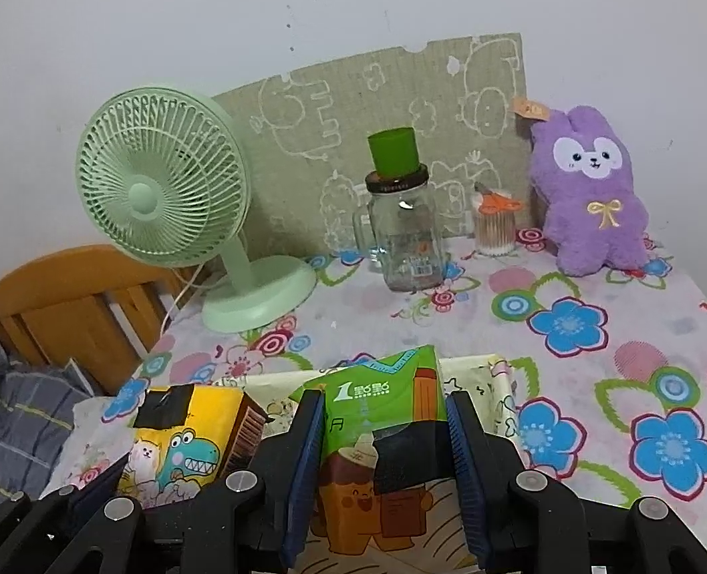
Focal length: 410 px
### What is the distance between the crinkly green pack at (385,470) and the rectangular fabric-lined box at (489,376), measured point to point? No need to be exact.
15 centimeters

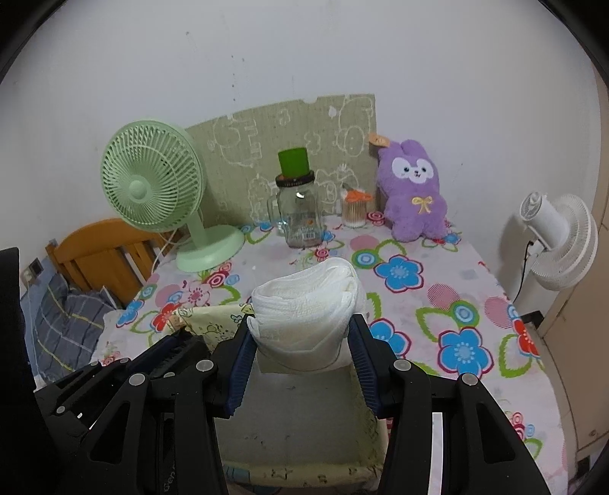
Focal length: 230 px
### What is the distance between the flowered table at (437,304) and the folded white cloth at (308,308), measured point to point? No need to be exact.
26 centimeters

